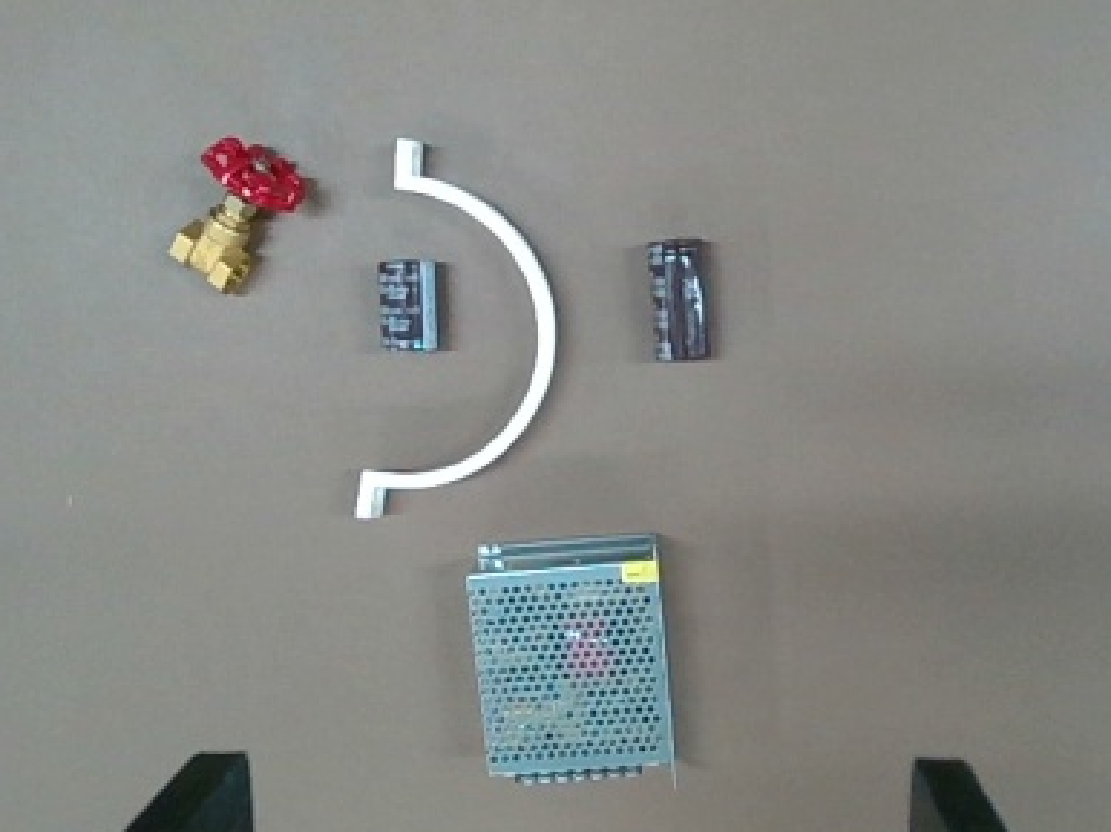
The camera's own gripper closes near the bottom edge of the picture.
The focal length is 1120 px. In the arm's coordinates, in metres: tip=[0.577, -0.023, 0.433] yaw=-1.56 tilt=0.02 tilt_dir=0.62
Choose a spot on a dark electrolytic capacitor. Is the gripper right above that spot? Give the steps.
Dark electrolytic capacitor: pixel (677, 263)
Where the gripper would land: (643, 456)
Offset right in the image: about 0.020 m
Offset up in the image: about 0.102 m
Image right, in the arm's axes = (cos(yaw), sin(yaw)) = (cos(-1.56), sin(-1.56)) = (0.011, -1.000)
Image up, in the arm's axes = (-sin(yaw), cos(yaw)) = (1.000, 0.011)
Move = offset right * image right + offset up * image up = 0.020 * (0.011, -1.000) + 0.102 * (1.000, 0.011) = (0.102, -0.019) m
Goal = tip + move = (0.577, -0.023) + (0.102, -0.019) = (0.679, -0.042) m
Distance to move = sqrt(0.102^2 + (-0.019)^2) = 0.104 m
Lined up (within 0.02 m)? 0.104 >= 0.02, so no
